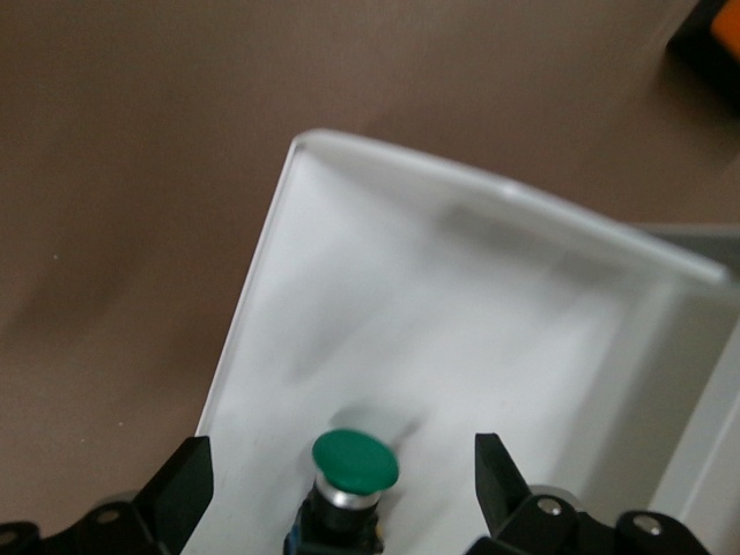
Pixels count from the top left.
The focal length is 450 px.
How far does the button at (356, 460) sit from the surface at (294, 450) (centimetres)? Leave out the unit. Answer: 3.7
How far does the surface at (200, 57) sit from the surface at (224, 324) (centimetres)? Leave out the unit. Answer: 15.6
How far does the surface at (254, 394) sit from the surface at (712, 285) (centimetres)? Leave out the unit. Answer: 21.2
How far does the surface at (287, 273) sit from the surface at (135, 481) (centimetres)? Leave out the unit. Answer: 20.2
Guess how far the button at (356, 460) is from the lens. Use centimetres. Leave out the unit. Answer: 19.5
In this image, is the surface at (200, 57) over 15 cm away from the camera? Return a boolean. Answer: true
